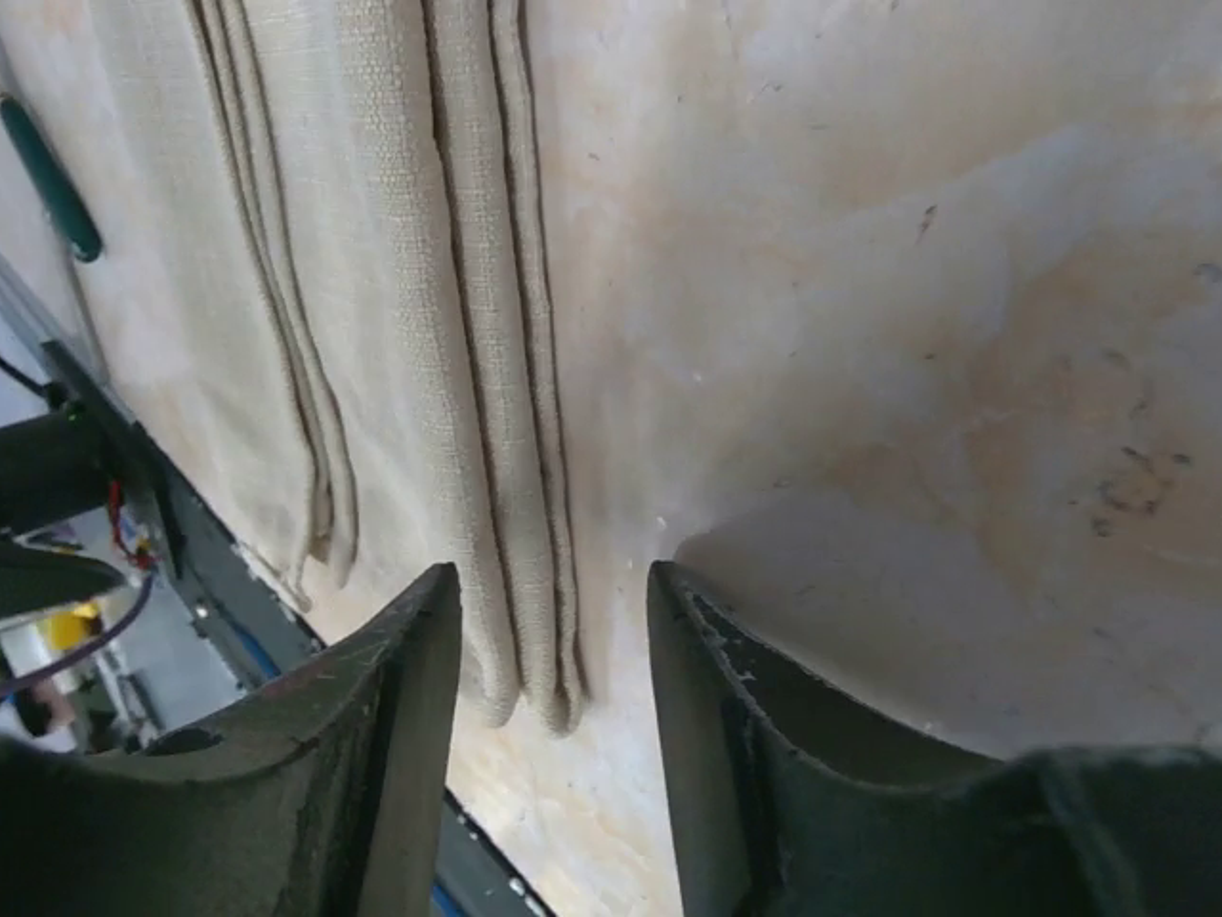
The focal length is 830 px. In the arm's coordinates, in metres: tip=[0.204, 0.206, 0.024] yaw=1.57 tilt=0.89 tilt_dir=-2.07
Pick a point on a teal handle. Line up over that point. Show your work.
Teal handle: at (58, 191)
Spot straight below the gripper: (617, 546)
Gap right in the image ≈ -0.340 m
Gap up in the image ≈ 0.022 m
Image right, in the arm's axes = (cos(yaw), sin(yaw)) = (cos(1.57), sin(1.57)) = (0.001, 1.000)
Image up, in the arm's axes = (-sin(yaw), cos(yaw)) = (-1.000, 0.001)
Move = gap right × image right + gap up × image up = -0.340 × (0.001, 1.000) + 0.022 × (-1.000, 0.001) = (-0.022, -0.340) m
Goal = tip + move = (0.204, 0.206) + (-0.022, -0.340) = (0.182, -0.134) m
Length of the move = √((-0.022)² + (-0.340)²) = 0.341 m
Lined up to begin with (within 0.02 m)? 0.341 ≥ 0.02, so no
